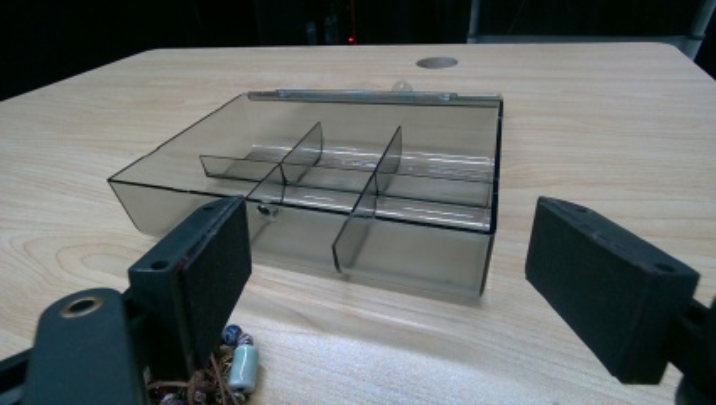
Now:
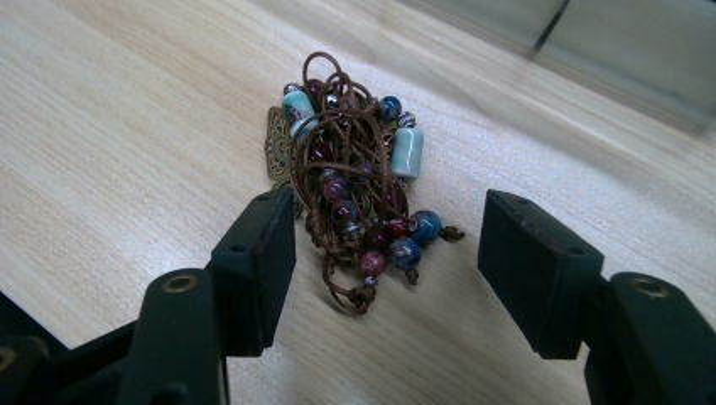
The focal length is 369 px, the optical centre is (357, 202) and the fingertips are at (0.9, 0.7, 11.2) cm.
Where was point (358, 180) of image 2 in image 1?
[195, 398]
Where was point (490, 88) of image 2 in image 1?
[318, 305]
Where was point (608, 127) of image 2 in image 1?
[409, 313]
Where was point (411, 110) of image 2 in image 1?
[252, 333]
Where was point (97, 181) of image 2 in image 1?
out of view
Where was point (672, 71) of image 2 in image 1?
[441, 267]
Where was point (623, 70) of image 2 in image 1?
[410, 273]
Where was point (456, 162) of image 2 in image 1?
[293, 368]
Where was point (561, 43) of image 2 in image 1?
[361, 265]
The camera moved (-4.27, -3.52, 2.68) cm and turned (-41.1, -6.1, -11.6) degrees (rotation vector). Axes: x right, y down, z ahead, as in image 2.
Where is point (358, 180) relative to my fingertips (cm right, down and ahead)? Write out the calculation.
Match in image 1: (195, 398)
Lens distortion: small
With the camera's turn undone = (195, 398) rotated by (41.1, 6.1, 11.6) degrees = (244, 87)
Shift in x = 244 - 358 = -114 px
Pixels from centre = 244 - 357 = -113 px
Depth = (focal length · move right - pixels from centre · move ahead) / shift = (369 · (-4.27) - (-113) · 2.68) / (-114) = (-1575.63 - (-302.84)) / (-114) = -1272.79 / (-114) = 11.2 cm
Right of the camera = (x - centre x) · depth / focal length = (358 - 357) · 11.2 / 369 = 0.0 cm
Down from the camera = (y - centre y) · depth / focal length = (180 - 202) · 11.2 / 369 = -0.7 cm
From the fingertips = (right, down, depth) - fingertips = (0.0, -0.7, 11.2) - (0.9, 0.7, 11.2) = (-0.9, -1.4, 0.0) cm
Between the fingers? maybe
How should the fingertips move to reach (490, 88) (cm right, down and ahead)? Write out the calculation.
Match in image 1: (318, 305)
Lens distortion: small
With the camera's turn undone = (318, 305) rotated by (41.1, 6.1, 11.6) degrees = (366, 21)
Shift in x = 366 - 490 = -124 px
Pixels from centre = 366 - 357 = 9 px
Depth = (focal length · move right - pixels from centre · move ahead) / shift = (369 · (-4.27) - 9 · 2.68) / (-124) = (-1575.63 - 24.12) / (-124) = -1599.75 / (-124) = 12.9 cm
Right of the camera = (x - centre x) · depth / focal length = (490 - 357) · 12.9 / 369 = 4.6 cm
Down from the camera = (y - centre y) · depth / focal length = (88 - 202) · 12.9 / 369 = -4.0 cm
From the fingertips = (right, down, depth) - fingertips = (4.6, -4.0, 12.9) - (0.9, 0.7, 11.2) = (3.7, -4.7, 1.7) cm
Between the fingers? no
